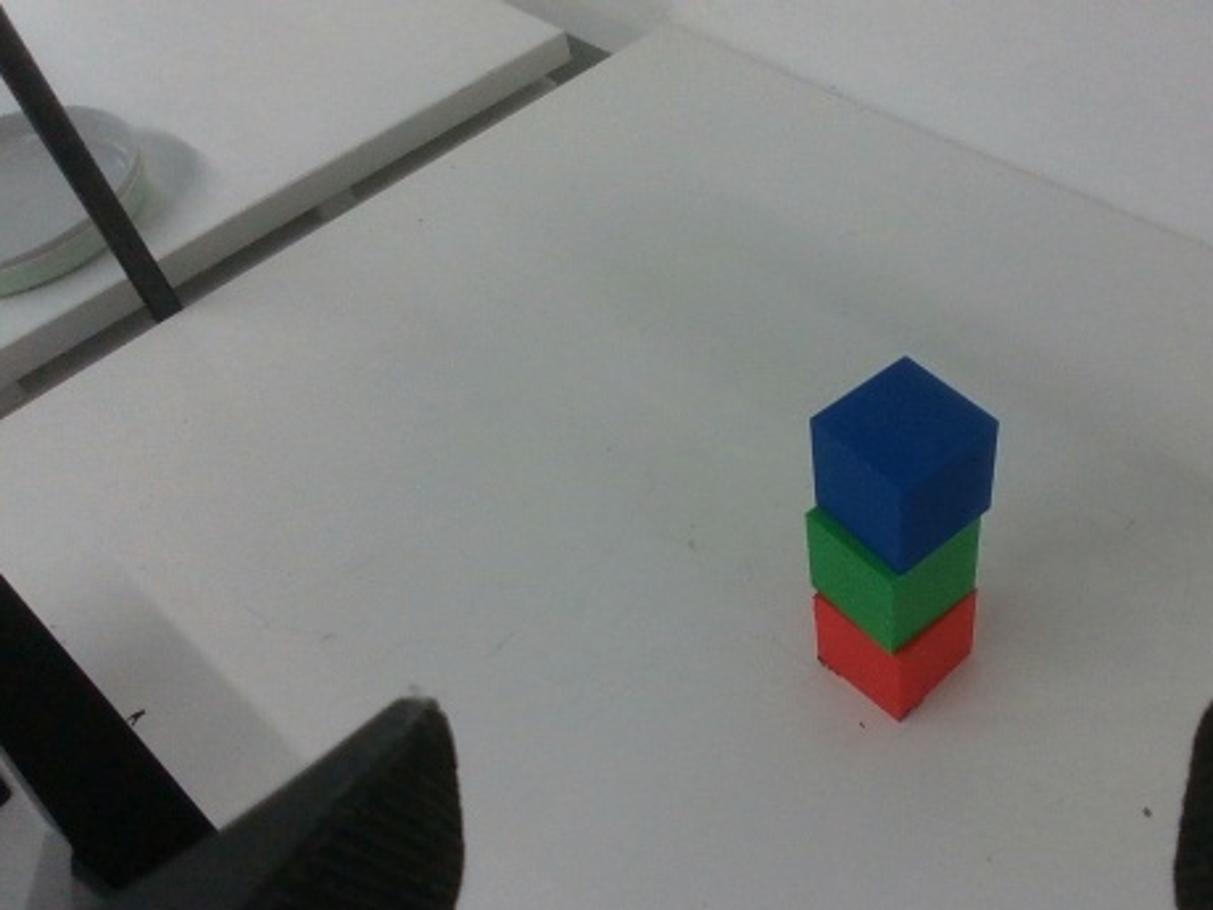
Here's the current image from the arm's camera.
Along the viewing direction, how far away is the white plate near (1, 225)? 790 mm or so.
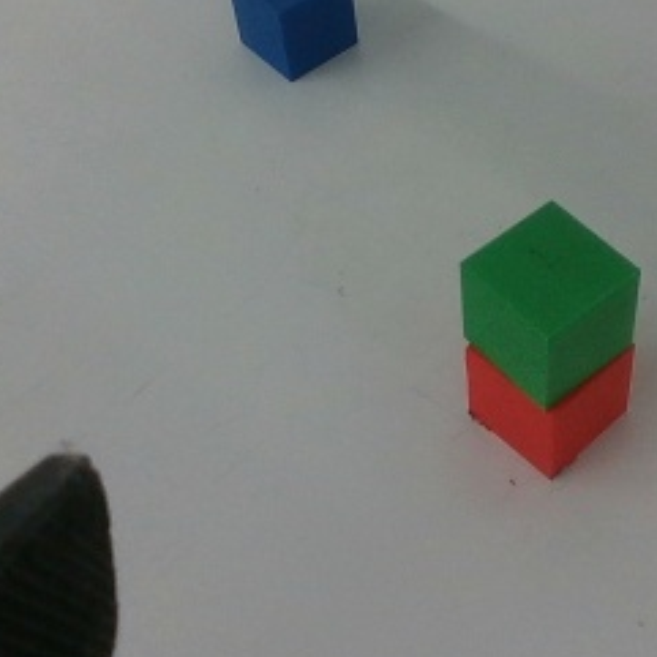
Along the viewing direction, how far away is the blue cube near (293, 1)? 657 mm or so.
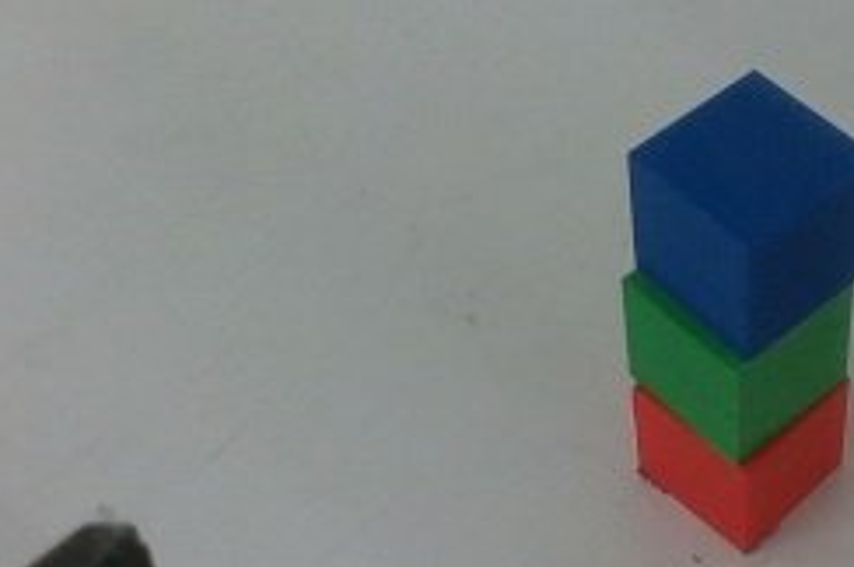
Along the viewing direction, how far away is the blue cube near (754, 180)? 434 mm or so.
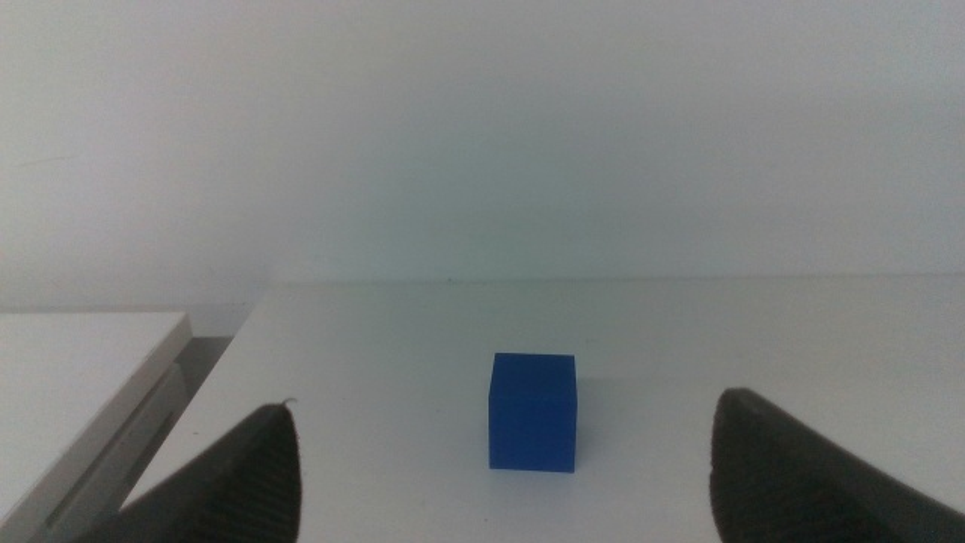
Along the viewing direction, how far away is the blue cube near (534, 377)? 401 mm or so.
